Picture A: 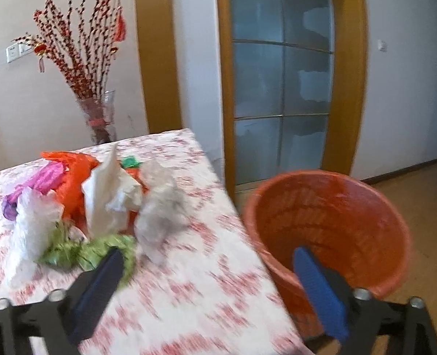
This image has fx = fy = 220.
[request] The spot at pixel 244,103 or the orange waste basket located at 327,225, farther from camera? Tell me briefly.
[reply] The spot at pixel 244,103, by depth.
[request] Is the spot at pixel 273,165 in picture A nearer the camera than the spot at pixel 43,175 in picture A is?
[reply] No.
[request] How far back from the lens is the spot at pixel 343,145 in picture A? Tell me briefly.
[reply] Depth: 1492 mm.
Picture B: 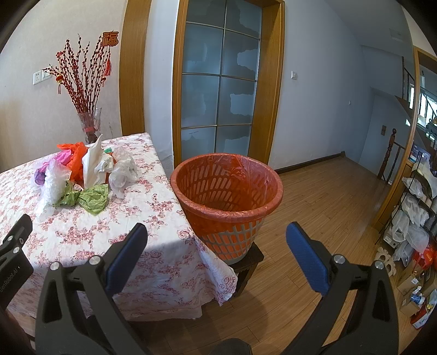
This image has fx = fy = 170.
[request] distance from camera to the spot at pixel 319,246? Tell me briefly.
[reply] Approximately 75 mm.
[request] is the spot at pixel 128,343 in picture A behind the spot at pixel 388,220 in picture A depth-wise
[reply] No.
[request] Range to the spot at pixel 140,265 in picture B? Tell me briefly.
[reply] Looks like 212 mm.
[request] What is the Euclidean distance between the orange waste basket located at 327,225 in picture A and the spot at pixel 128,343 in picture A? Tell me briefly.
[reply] Best guess: 435 mm.
